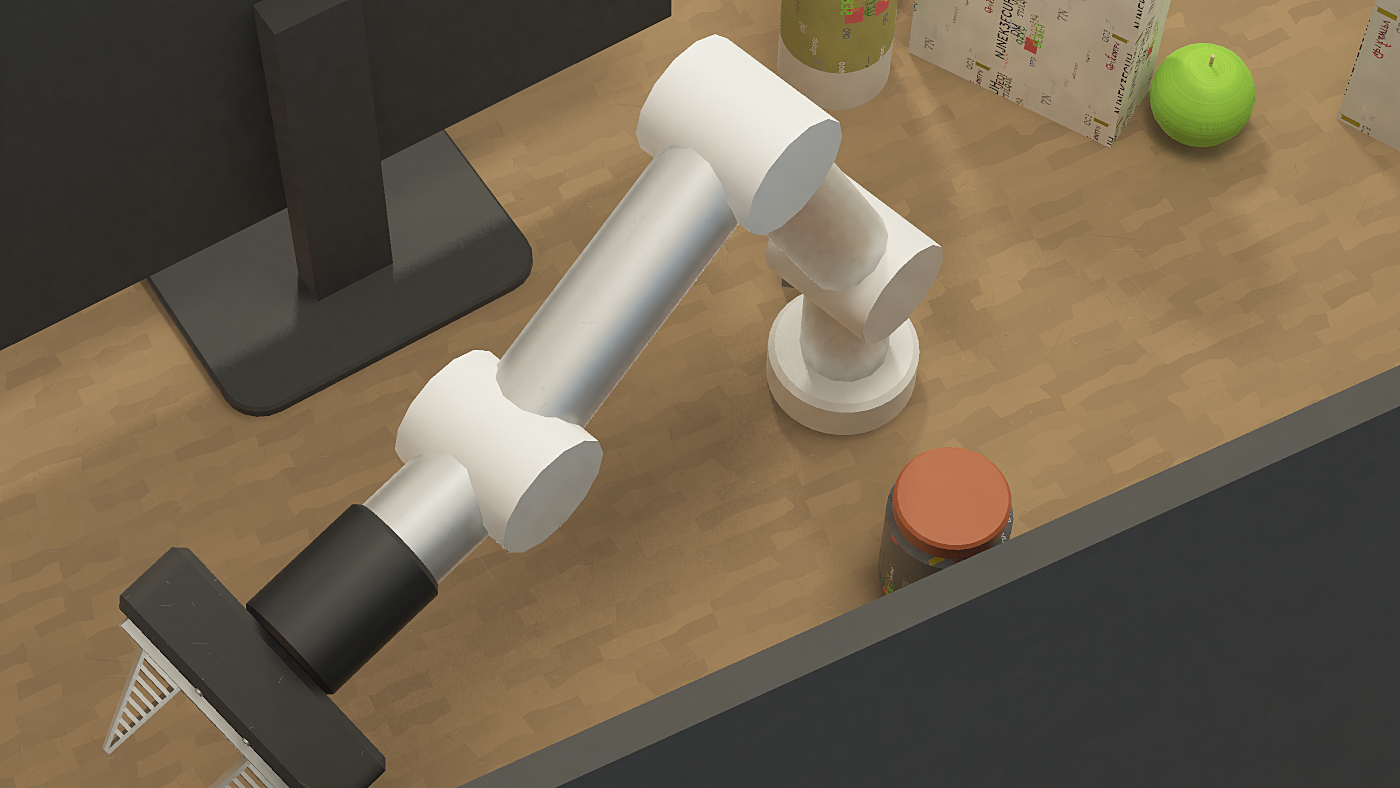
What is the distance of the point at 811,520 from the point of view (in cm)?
183.0

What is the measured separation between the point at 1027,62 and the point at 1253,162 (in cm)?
16.6

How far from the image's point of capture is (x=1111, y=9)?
1.874m

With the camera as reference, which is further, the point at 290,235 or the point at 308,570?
the point at 290,235

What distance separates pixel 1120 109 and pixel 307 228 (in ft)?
1.753

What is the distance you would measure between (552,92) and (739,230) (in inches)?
6.54

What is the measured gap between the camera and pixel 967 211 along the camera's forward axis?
76.92 inches

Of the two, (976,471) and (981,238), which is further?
(981,238)

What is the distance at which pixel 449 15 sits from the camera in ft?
5.880

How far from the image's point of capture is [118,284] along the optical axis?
1.805 m

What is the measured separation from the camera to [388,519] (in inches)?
58.41

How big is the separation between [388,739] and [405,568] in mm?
297

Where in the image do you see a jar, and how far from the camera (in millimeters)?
(942, 515), 1724 millimeters

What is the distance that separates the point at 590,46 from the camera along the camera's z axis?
6.247ft

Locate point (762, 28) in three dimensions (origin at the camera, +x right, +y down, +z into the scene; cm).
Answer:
(4.2, -24.8, 203.0)

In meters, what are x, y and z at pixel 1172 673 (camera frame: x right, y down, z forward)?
(0.257, 0.152, 1.629)

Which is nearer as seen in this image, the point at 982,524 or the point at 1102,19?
the point at 982,524

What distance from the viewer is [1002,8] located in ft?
6.337
